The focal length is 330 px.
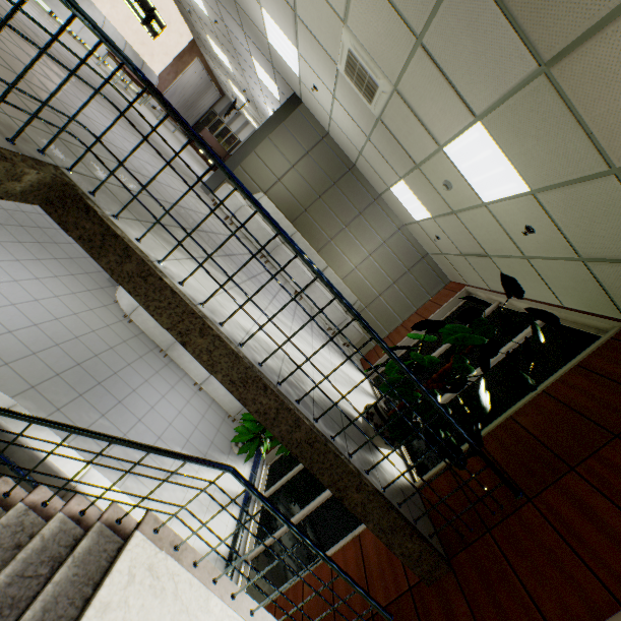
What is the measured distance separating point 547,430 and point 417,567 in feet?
6.55

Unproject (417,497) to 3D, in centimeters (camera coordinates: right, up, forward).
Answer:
(131, -228, 399)

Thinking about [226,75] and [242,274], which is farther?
[226,75]

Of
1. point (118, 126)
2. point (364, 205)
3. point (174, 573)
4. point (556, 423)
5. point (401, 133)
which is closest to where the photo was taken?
point (174, 573)

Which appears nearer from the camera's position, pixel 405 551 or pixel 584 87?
pixel 584 87

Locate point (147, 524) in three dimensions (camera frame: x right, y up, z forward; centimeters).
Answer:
(-149, -197, 304)

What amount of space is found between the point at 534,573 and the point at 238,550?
16.3 ft

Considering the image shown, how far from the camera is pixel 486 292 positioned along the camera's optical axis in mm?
6835

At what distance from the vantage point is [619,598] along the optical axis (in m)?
2.24

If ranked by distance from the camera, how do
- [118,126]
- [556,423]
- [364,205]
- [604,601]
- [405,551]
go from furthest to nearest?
[364,205] → [118,126] → [556,423] → [405,551] → [604,601]

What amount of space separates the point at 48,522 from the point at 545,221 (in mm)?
5766

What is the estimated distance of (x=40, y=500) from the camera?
300cm

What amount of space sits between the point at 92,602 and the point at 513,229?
575 cm

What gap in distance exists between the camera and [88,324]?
698cm

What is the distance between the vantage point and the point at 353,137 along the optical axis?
6.87 metres

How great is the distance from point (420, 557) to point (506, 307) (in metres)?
4.77

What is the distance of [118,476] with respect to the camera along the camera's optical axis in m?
5.13

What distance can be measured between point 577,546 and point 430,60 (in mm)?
4680

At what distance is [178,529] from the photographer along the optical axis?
530 centimetres

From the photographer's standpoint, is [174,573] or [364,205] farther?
[364,205]

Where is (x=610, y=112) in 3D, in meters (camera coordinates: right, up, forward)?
(2.16, 1.43, 2.29)

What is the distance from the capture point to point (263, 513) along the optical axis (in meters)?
6.86

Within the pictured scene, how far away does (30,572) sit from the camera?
2481 millimetres
